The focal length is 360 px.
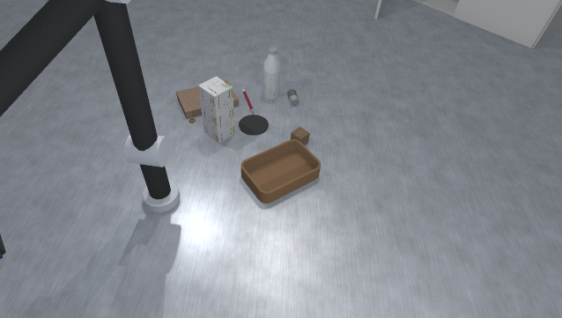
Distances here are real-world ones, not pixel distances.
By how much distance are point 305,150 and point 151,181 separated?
46.2cm

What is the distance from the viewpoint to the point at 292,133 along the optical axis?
1.17m

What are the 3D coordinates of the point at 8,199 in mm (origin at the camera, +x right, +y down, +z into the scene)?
(-762, 114, 979)

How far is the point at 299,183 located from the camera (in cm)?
105.3

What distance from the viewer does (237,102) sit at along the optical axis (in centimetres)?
130.0

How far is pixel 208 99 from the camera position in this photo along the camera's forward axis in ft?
3.52

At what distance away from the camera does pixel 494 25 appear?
1.78 meters

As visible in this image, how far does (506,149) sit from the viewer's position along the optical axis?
4.067 feet

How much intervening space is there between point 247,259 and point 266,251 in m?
0.05

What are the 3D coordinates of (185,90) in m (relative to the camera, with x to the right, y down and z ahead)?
(-0.353, -0.251, 1.310)

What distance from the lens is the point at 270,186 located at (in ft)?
3.50

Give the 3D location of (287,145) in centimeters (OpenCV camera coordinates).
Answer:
(1.9, -4.1, 114.4)

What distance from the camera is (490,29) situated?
1807 mm

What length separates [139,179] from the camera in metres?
1.06
